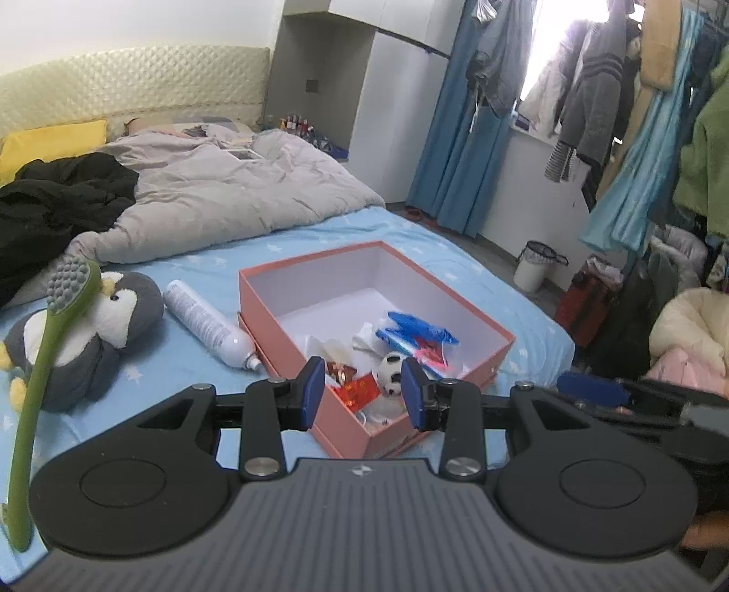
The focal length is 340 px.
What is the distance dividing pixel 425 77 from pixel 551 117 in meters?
1.05

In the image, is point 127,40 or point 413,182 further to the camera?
point 413,182

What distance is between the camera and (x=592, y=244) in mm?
1099

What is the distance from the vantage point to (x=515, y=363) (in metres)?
0.63

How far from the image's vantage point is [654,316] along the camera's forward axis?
1.11 m

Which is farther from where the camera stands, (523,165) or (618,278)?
(523,165)

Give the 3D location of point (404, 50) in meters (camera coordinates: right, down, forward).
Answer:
(0.255, -1.483, 1.760)

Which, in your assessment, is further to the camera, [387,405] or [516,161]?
[516,161]

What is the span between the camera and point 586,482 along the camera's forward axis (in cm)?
4.7

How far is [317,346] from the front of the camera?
21.35 inches

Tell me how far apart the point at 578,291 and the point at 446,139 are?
146.2cm

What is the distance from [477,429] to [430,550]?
3.9 centimetres

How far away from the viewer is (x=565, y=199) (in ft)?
6.34

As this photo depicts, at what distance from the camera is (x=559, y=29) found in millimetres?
1097

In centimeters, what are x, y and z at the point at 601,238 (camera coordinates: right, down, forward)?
(89.4, -18.3, 105.6)

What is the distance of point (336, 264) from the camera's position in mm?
649

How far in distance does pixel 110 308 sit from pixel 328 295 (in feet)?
1.35
